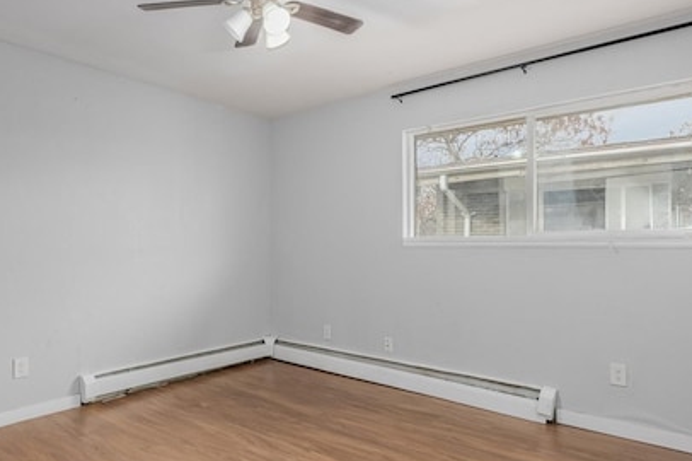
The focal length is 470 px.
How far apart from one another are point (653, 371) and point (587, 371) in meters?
0.33

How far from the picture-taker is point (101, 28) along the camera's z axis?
2.71 m

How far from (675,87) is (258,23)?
2.43 meters

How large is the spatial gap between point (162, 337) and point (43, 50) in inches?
90.7

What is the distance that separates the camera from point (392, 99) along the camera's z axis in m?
4.09

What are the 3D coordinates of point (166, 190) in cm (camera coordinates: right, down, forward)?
(-153, -34, 384)

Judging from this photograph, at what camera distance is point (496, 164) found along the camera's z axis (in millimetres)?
3688

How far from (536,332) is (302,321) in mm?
2117

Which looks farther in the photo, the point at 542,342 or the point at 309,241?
the point at 309,241

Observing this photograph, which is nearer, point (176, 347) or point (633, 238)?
point (633, 238)

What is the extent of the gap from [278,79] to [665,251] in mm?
2783

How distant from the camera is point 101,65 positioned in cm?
330

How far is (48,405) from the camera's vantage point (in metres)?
2.92

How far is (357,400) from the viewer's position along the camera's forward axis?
352 cm

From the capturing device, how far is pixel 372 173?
4.20m

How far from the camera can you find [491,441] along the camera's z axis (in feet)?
9.37

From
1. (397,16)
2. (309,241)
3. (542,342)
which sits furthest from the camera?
(309,241)

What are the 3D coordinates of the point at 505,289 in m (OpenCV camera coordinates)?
(1.08, 0.41, 3.50)

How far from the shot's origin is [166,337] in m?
3.79

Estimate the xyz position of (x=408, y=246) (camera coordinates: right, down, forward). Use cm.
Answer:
(48, 13, 396)

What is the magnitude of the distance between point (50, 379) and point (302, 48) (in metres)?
2.81

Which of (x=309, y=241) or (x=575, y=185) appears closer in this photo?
(x=575, y=185)

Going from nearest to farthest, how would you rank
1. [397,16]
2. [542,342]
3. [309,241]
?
[397,16] → [542,342] → [309,241]
